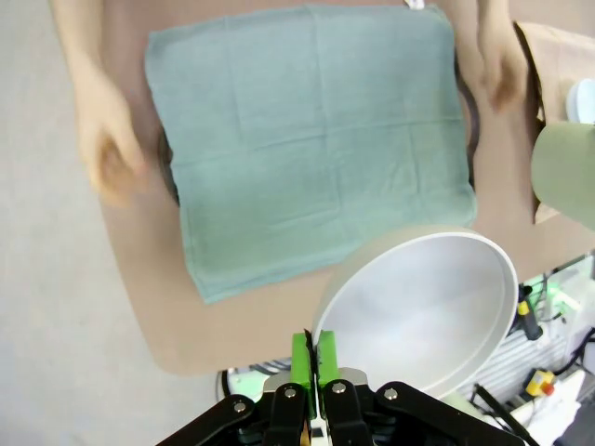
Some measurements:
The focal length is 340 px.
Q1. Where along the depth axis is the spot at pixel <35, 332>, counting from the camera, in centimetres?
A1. 116.0 cm

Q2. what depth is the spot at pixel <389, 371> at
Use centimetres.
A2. 18.4 cm

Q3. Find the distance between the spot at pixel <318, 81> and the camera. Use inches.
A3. 15.5 in

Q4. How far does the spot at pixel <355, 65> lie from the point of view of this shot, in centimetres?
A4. 39.9 cm

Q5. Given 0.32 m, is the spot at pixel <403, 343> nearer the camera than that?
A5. Yes

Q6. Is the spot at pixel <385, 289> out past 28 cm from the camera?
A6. No

